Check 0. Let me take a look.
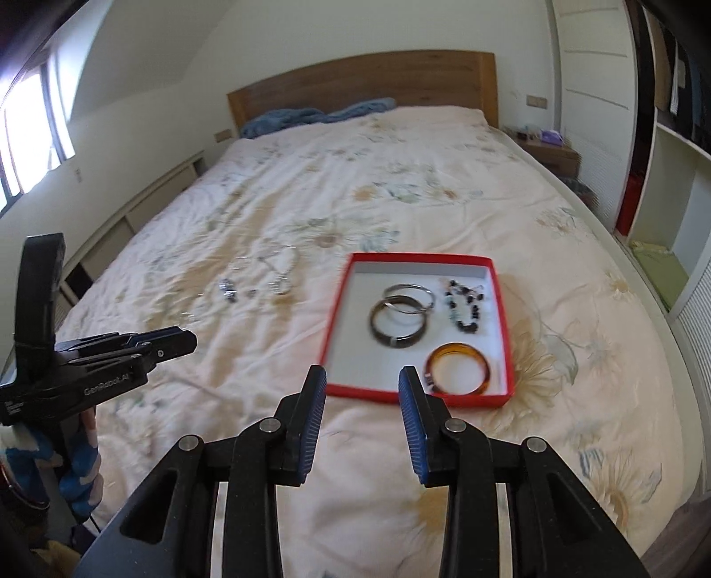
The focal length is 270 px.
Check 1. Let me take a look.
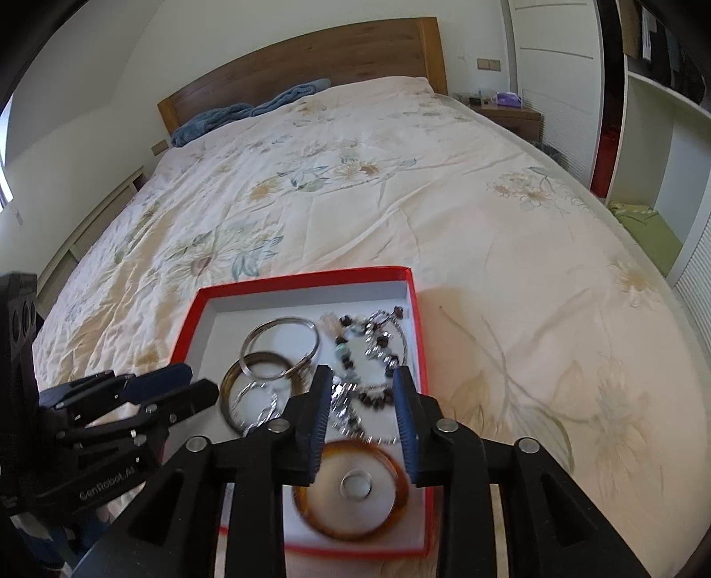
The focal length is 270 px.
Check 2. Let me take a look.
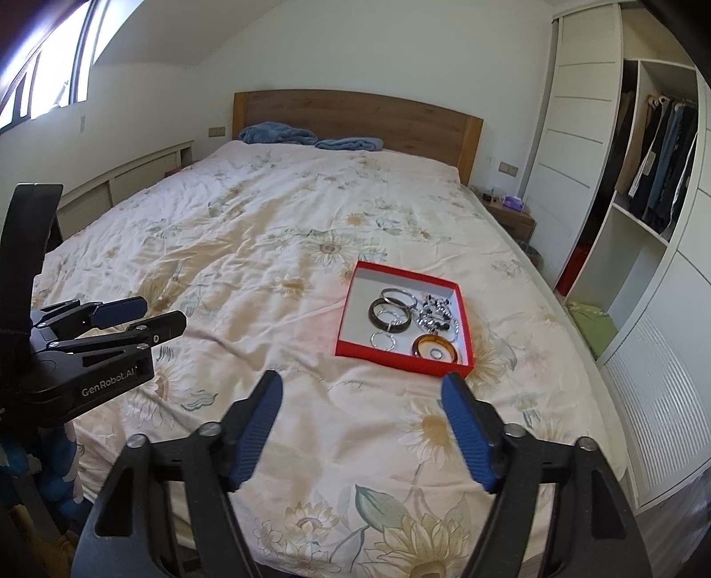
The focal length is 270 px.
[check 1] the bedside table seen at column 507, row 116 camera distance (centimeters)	107.9
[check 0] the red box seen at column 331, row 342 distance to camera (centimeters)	33.0
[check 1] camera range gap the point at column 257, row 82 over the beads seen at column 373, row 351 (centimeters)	94.6
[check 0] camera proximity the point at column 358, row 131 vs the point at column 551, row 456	point at column 551, row 456
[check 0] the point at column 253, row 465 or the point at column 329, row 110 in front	point at column 253, row 465
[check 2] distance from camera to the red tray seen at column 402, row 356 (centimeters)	37.1
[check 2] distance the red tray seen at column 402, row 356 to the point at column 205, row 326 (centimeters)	31.1
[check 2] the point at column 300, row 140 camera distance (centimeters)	150.1
